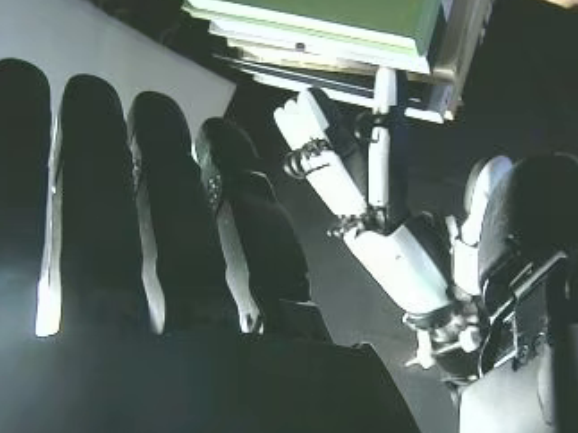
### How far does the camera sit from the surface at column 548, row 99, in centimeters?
97.9 cm.

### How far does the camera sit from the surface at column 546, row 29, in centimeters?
99.0 cm.

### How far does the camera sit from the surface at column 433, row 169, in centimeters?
97.4 cm.

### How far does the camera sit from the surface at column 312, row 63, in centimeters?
48.7 cm.

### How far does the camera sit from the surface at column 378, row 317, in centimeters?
95.5 cm.

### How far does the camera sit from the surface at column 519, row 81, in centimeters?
98.2 cm.

